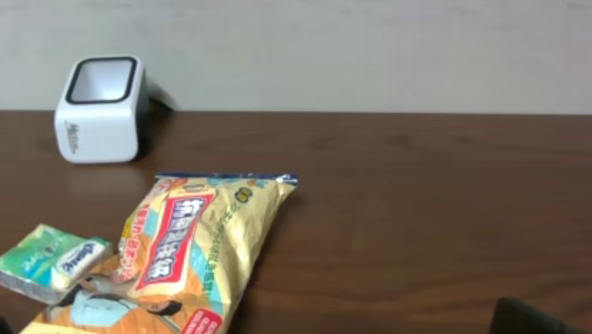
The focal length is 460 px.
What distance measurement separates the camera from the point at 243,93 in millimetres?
592

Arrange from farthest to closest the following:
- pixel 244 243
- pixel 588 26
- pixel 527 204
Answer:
pixel 588 26 → pixel 527 204 → pixel 244 243

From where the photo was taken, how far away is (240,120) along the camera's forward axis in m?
0.587

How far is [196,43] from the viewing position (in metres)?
0.559

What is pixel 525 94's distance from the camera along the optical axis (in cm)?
58.2

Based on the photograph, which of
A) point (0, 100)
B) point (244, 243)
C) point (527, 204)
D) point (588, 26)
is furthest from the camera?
point (0, 100)

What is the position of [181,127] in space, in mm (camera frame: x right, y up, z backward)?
(-144, 49, -568)

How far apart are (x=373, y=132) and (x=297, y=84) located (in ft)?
0.364

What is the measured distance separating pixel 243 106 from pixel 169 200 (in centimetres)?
28.5

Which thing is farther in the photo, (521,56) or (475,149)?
(521,56)

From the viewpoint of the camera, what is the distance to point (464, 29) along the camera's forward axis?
54.4cm

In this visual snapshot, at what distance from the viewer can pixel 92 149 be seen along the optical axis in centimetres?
47.4

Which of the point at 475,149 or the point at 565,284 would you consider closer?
the point at 565,284

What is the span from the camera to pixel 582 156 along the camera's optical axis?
50.3cm

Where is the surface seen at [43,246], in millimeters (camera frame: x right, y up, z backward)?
(-184, -57, -315)

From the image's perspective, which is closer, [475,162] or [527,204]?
[527,204]

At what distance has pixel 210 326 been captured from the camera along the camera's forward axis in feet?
0.834

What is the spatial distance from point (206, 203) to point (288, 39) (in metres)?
0.293

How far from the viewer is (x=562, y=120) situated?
581 millimetres

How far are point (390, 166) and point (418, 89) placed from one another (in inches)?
5.73

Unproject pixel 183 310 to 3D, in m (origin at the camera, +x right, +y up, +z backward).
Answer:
(-0.065, -0.083, -0.259)

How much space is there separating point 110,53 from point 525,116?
0.517m

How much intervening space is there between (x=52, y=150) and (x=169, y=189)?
25.6cm
